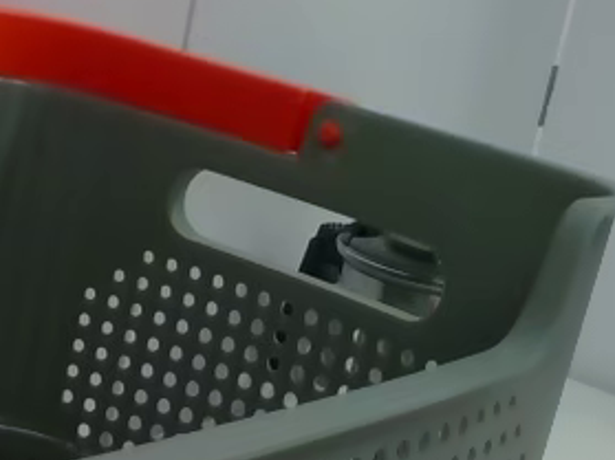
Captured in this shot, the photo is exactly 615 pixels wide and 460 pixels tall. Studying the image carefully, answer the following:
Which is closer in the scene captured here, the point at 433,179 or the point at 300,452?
the point at 300,452

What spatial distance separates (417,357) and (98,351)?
0.129m

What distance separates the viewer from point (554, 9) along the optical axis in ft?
3.058

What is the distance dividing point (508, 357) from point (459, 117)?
566 mm

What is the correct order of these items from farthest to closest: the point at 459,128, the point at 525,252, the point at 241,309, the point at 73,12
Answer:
the point at 459,128
the point at 73,12
the point at 241,309
the point at 525,252

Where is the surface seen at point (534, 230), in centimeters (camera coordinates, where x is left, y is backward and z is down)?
(-7.0, -40.8, 0.0)

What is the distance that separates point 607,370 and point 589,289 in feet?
1.883

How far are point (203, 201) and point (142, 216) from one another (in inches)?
7.14

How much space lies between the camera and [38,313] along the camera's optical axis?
500mm

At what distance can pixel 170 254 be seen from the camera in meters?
0.487

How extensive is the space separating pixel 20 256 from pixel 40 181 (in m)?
0.028

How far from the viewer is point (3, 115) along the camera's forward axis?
48.7cm

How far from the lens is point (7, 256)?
0.496 meters

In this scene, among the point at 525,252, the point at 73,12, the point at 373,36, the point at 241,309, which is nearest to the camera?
the point at 525,252

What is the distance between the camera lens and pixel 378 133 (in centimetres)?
44.3

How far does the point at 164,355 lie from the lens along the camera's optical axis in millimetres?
487

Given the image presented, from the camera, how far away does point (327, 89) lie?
728 mm

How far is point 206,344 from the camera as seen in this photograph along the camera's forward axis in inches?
18.89

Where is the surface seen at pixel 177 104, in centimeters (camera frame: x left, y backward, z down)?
(4.6, -48.2, -4.5)

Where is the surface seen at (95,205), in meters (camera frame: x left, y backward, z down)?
(0.076, -0.495, -0.009)

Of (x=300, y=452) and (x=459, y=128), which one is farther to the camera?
(x=459, y=128)

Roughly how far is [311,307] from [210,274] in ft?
0.139
